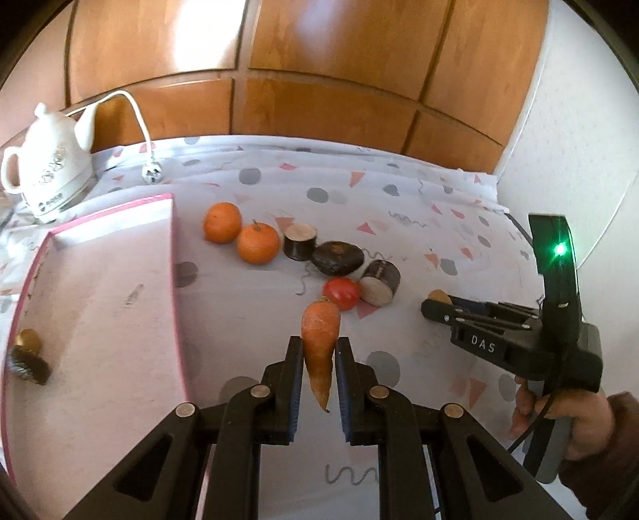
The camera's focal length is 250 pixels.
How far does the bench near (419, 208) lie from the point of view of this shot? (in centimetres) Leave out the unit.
38.0
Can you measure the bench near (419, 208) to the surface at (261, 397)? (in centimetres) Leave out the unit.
39.5
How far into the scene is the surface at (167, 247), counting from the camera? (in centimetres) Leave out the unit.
20.7
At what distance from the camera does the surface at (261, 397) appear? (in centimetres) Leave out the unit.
7.5
